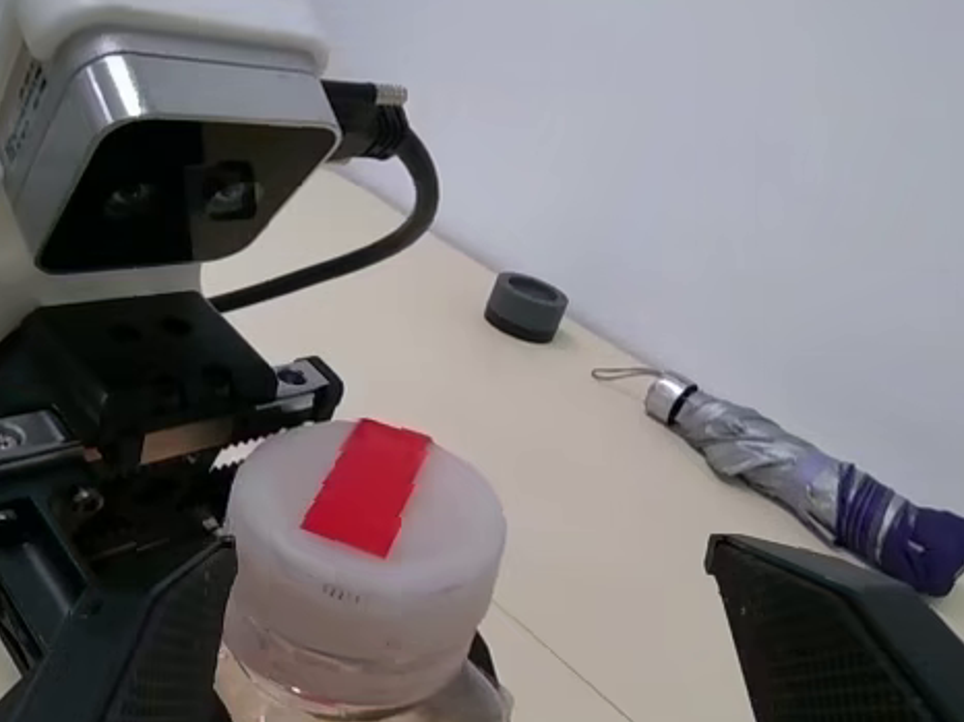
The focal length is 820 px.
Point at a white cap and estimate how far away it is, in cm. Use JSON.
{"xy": [329, 619], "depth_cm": 11.2}
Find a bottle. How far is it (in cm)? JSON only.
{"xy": [371, 534], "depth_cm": 11.8}
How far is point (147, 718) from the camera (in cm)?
7.1
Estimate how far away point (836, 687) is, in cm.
7.6
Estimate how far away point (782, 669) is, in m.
0.086
